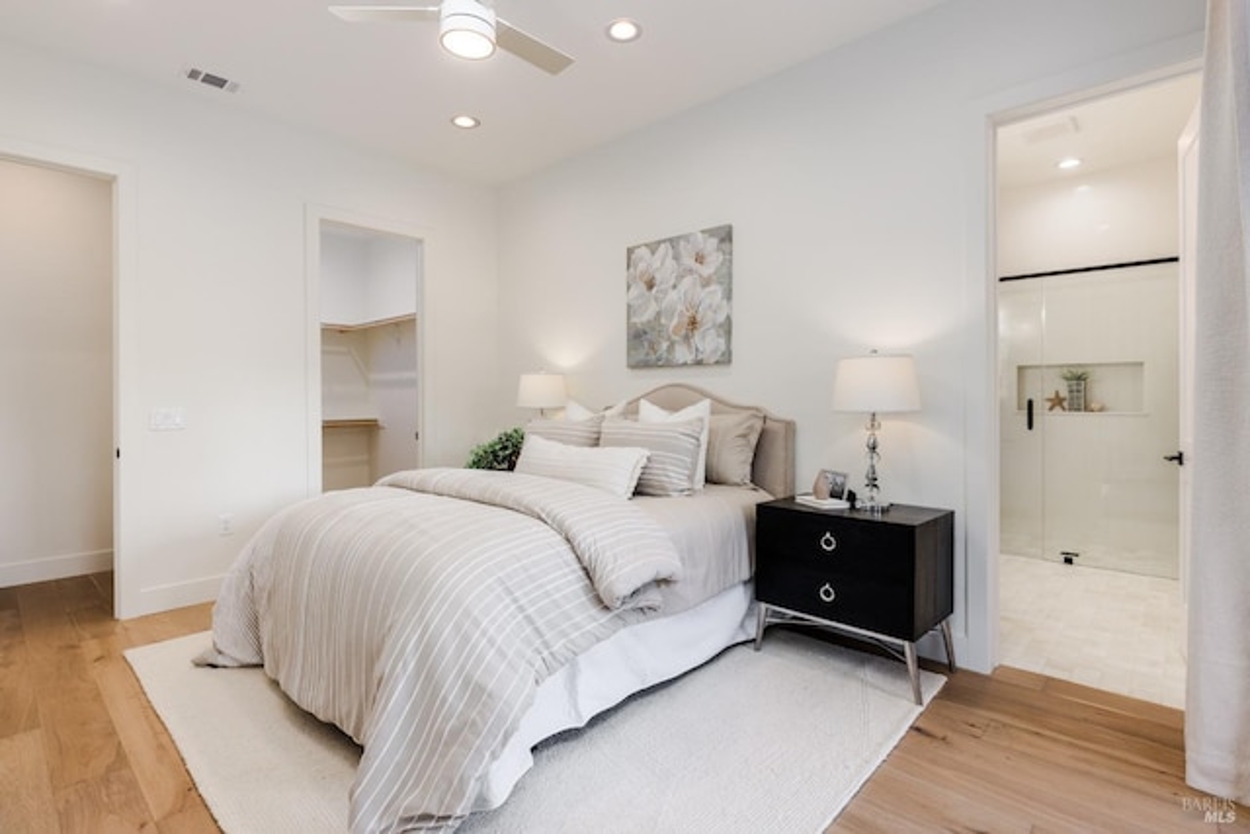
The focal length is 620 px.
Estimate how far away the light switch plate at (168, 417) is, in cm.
339.5
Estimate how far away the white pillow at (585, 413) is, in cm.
402.1
